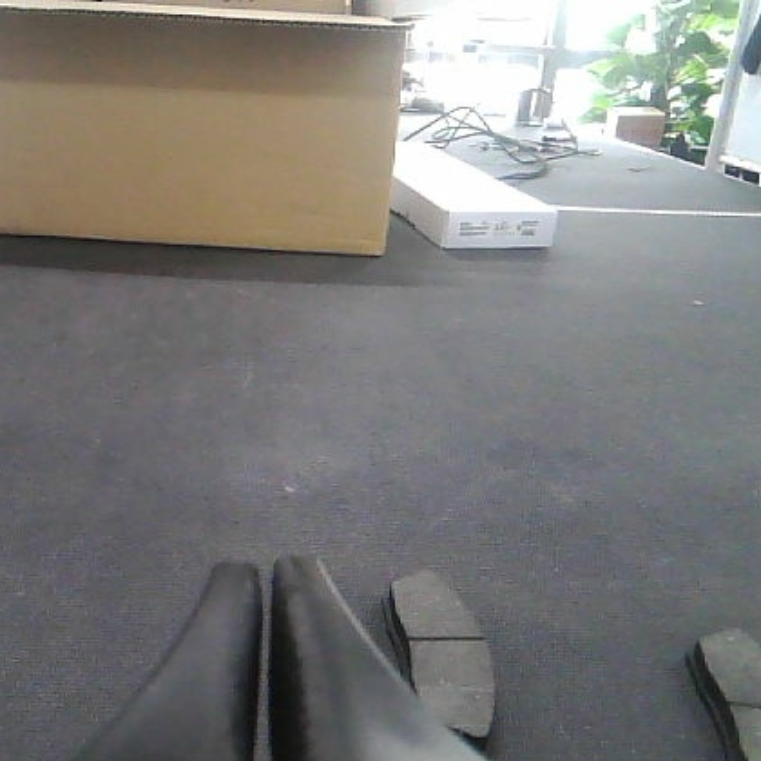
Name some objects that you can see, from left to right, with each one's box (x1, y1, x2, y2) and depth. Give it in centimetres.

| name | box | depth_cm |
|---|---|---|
| gray brake pad | [384, 571, 495, 747] | 36.9 |
| long white box | [390, 141, 558, 248] | 109.7 |

